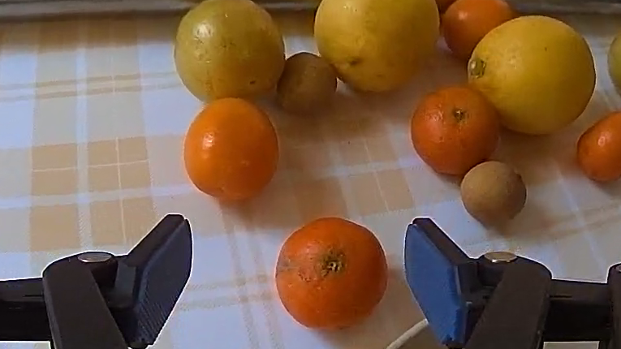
Question: A tool is carried from the mandarin at pixel column 331, row 271 straight over to the yellow-green citrus. Does it head left or right in the picture?
Answer: left

Question: Viewing this image upside down (turned, not mirrored), which side of the yellow-green citrus is the mandarin at pixel column 331, row 271 on, left or right?
Answer: left

Question: Printing this photo line by line beginning at the top, would the yellow-green citrus start printing earlier than the mandarin at pixel column 331, row 271?
Answer: yes

